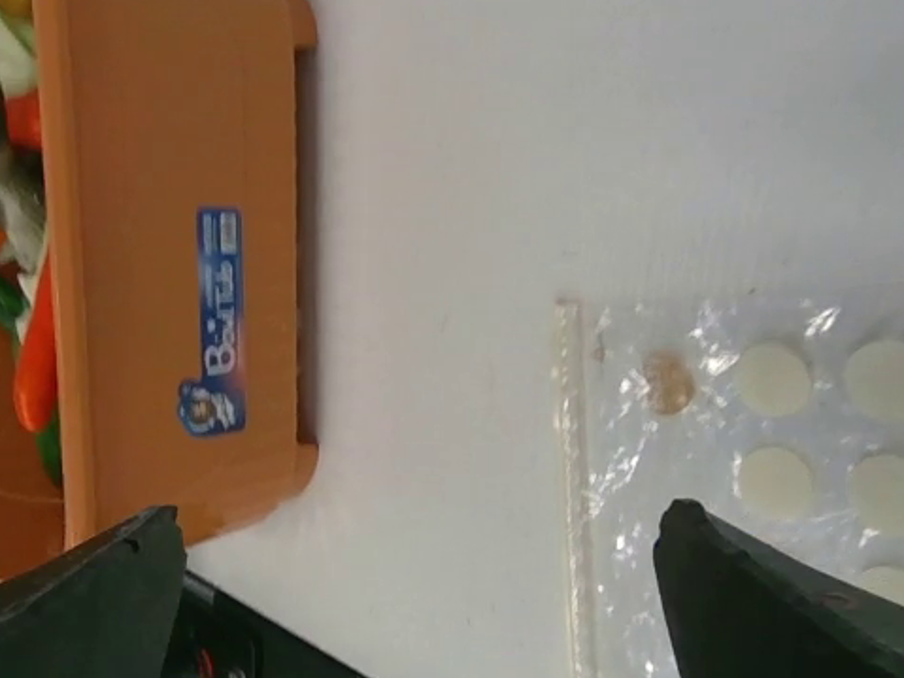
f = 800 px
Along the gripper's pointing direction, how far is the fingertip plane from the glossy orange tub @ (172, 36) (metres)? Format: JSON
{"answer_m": 0.304}
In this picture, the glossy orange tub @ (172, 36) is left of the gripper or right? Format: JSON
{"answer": "left"}
